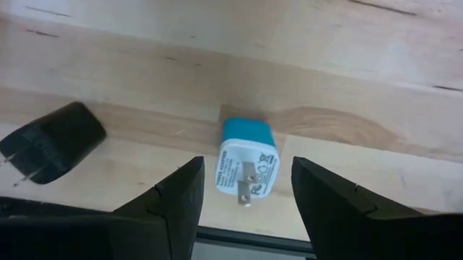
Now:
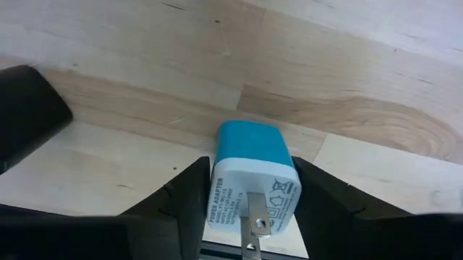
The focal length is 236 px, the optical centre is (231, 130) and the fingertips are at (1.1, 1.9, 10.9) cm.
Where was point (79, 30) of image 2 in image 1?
[109, 76]
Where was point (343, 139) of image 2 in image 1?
[299, 137]
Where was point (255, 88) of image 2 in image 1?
[229, 106]
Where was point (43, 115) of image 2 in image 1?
[89, 134]
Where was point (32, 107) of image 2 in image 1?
[83, 129]
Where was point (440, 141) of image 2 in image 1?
[373, 135]
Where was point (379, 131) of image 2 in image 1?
[325, 131]
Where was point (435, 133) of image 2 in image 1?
[367, 129]
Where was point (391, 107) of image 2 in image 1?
[329, 112]
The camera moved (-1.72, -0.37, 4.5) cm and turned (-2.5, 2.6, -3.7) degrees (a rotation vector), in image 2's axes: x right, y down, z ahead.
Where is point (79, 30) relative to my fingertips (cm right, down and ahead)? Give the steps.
Same point in image 1: (109, 76)
Lens distortion: small
With the camera's turn undone = (109, 76) rotated by (2.5, -2.6, 3.7) degrees = (98, 55)
Disparity in y = 55 - 30 = 25 px
Pixels from centre = 55 - 130 = -75 px
Depth = (focal length * move down - pixels from centre * move ahead) / disparity = (236 * (-0.37) - (-75) * 4.5) / 25 = (-87.32 - (-337.5)) / 25 = 250.18 / 25 = 10.0 cm
Right of the camera = (x - centre x) * depth / focal length = (79 - 231) * 10.0 / 236 = -6.4 cm
Down from the camera = (y - centre y) * depth / focal length = (30 - 130) * 10.0 / 236 = -4.2 cm
From the fingertips = (right, down, depth) - fingertips = (-6.4, -4.2, 10.0) - (1.1, 1.9, 10.9) = (-7.5, -6.1, -0.9) cm
Would closing now pinch that exact spot? no
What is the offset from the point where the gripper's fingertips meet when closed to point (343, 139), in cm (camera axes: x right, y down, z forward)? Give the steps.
Same point in image 1: (299, 137)
Lens distortion: small
With the camera's turn undone = (299, 137) rotated by (2.5, -2.6, 3.7) degrees = (287, 131)
Disparity in x = 287 - 343 = -56 px
Pixels from centre = 287 - 231 = 56 px
Depth = (focal length * move right - pixels from centre * move ahead) / disparity = (236 * (-1.72) - 56 * 4.5) / (-56) = (-405.92 - 252) / (-56) = -657.92 / (-56) = 11.7 cm
Right of the camera = (x - centre x) * depth / focal length = (343 - 231) * 11.7 / 236 = 5.6 cm
Down from the camera = (y - centre y) * depth / focal length = (139 - 130) * 11.7 / 236 = 0.4 cm
From the fingertips = (right, down, depth) - fingertips = (5.6, 0.4, 11.7) - (1.1, 1.9, 10.9) = (4.5, -1.5, 0.8) cm
Would closing now pinch that exact spot? maybe
